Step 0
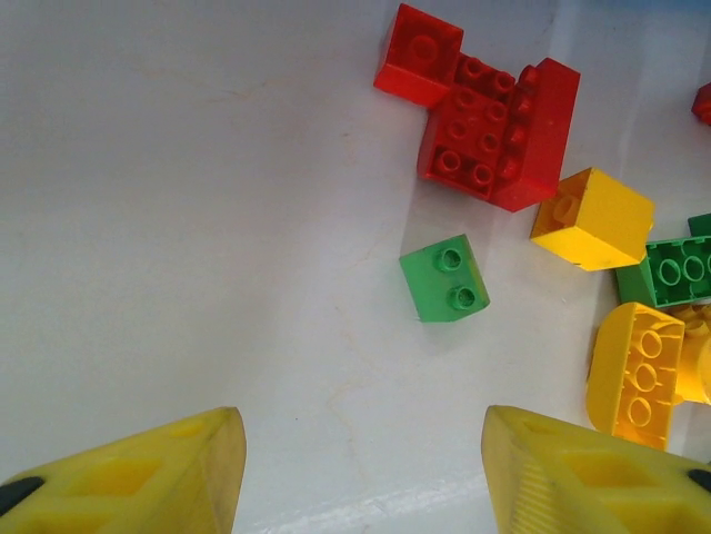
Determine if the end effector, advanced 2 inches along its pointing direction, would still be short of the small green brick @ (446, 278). Yes.
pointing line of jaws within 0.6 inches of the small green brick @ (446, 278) No.
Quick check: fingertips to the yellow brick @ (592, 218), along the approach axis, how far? 4.4 inches.
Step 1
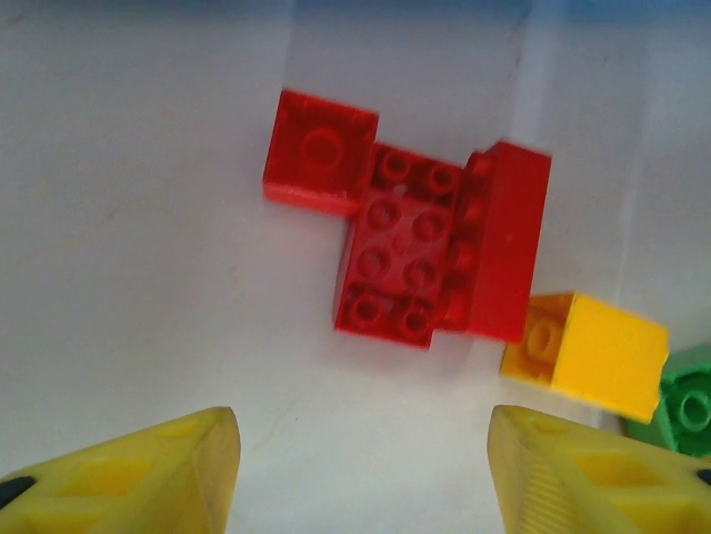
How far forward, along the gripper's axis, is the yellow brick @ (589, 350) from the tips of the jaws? 1.7 inches.
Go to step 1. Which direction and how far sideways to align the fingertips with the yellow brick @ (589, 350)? Right 2.8 inches.
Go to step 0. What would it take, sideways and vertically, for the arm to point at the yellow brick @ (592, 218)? Right 4.0 inches, up 0.3 inches.
